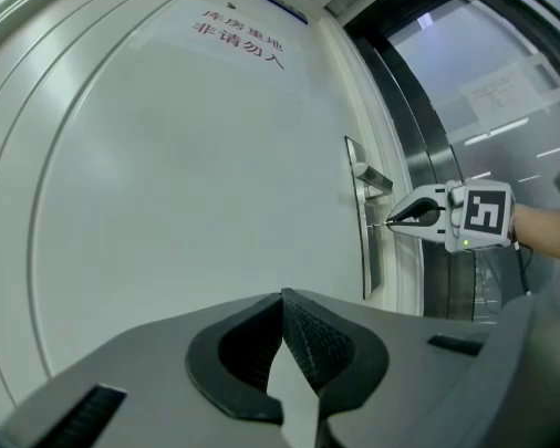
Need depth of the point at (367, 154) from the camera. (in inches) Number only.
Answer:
14.3
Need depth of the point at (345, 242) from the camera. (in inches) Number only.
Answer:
10.5
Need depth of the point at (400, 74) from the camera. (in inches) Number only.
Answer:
22.1
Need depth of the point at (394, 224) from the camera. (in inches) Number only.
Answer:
10.3
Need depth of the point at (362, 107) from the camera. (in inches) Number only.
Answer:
14.7
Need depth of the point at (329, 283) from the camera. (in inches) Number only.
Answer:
9.1
